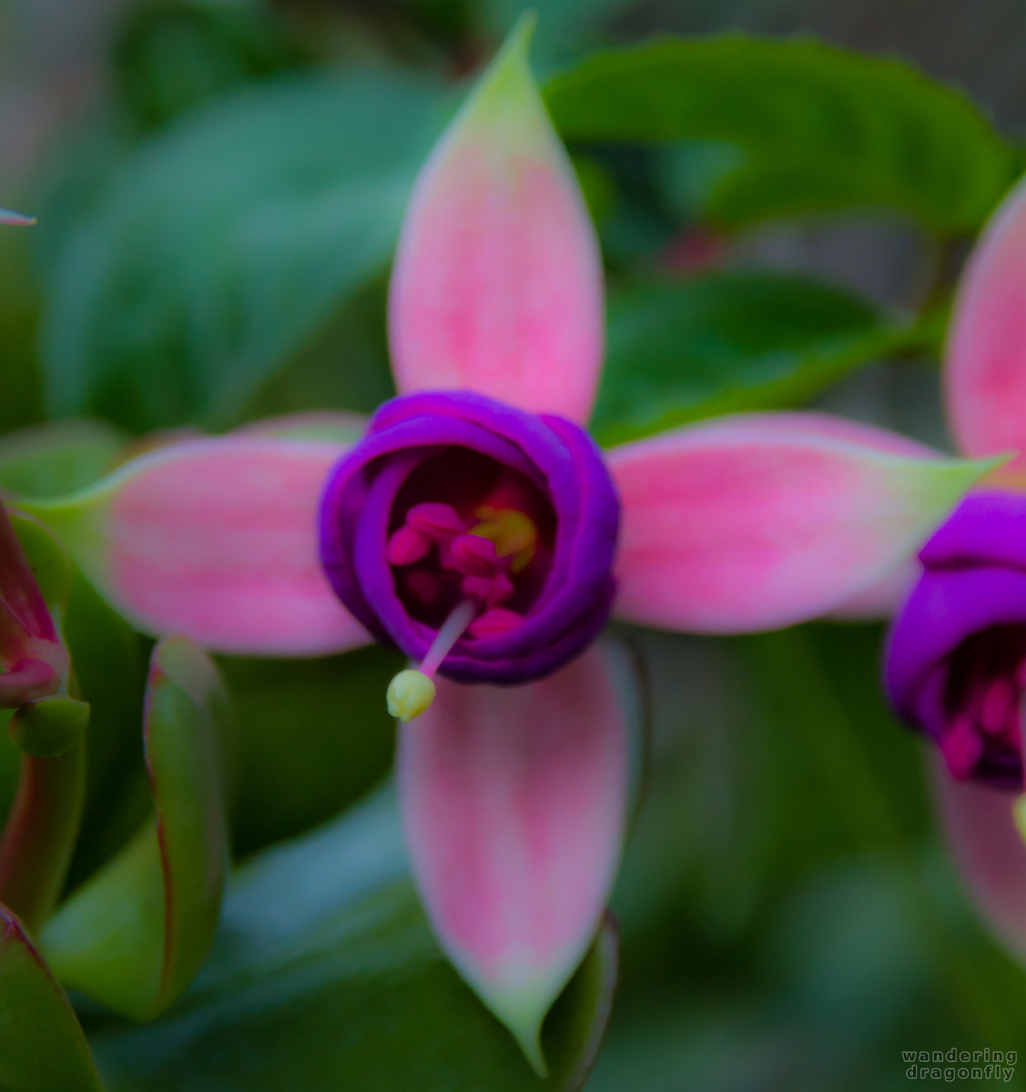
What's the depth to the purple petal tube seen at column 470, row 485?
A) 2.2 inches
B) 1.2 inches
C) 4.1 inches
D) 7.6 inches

C) 4.1 inches

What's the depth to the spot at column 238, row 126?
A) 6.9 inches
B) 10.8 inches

A) 6.9 inches

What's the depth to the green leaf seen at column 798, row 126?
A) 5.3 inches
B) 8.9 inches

A) 5.3 inches

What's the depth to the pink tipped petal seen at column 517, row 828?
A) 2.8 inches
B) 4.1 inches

B) 4.1 inches

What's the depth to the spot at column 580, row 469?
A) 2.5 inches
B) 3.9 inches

B) 3.9 inches

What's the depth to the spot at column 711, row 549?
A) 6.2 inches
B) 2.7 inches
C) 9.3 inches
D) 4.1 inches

D) 4.1 inches

